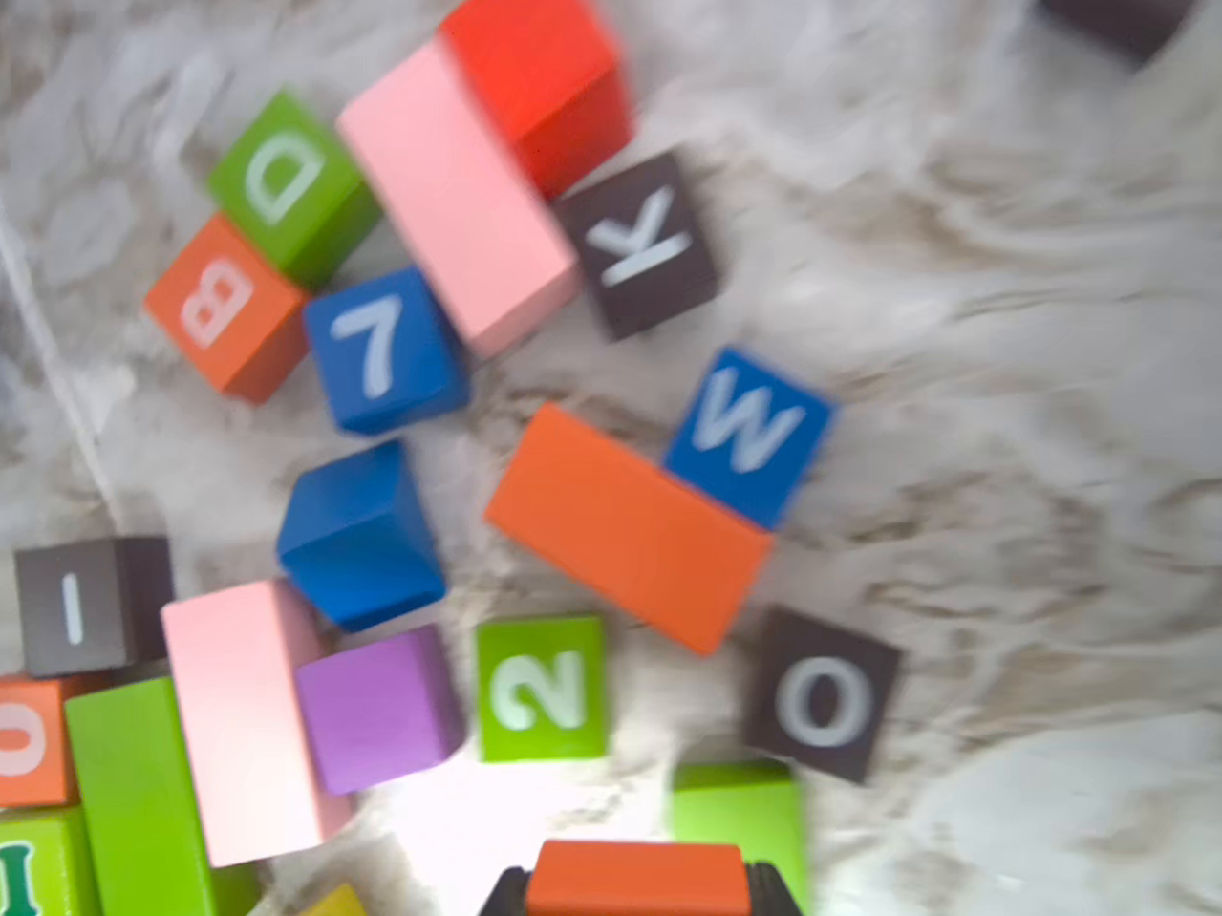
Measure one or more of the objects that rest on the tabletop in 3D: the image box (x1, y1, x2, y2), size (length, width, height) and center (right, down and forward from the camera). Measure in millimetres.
1. blue cube: [277, 439, 446, 631], [38, 31, 20], [-58, 19, 155] mm
2. green cube: [208, 91, 382, 290], [32, 30, 15], [-74, -57, 169] mm

